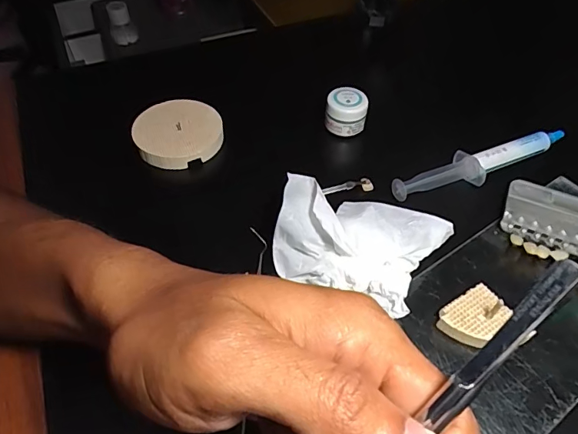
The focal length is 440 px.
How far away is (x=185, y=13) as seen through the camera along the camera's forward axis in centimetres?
97.4

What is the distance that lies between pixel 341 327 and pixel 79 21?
1.15 m

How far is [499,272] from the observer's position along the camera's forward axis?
28.1cm

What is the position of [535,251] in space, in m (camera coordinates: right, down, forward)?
(0.156, 0.022, 0.277)

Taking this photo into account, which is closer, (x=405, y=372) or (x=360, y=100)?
(x=405, y=372)

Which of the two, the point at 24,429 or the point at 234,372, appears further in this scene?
the point at 24,429

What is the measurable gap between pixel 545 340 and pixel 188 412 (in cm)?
21.7

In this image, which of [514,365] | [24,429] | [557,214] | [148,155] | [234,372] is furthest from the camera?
[148,155]

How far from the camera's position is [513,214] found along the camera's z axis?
294 millimetres

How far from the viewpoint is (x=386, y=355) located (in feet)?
0.42

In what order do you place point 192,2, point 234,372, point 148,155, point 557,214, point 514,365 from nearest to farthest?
point 234,372 → point 514,365 → point 557,214 → point 148,155 → point 192,2

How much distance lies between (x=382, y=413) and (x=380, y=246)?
0.16 metres

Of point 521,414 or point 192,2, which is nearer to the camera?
point 521,414

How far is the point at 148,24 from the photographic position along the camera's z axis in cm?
104.6

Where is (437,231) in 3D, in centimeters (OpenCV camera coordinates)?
(8.9, 0.9, 26.2)

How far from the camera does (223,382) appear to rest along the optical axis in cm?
10.8

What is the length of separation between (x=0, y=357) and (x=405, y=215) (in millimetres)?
246

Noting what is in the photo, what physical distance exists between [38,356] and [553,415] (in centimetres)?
27.3

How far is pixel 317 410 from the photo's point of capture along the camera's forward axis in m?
0.11

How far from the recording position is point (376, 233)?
269 millimetres

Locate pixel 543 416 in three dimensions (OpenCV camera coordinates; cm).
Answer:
(12.9, 10.1, 22.3)

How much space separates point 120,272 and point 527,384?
0.21 m

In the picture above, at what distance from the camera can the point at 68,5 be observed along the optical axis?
38.74 inches
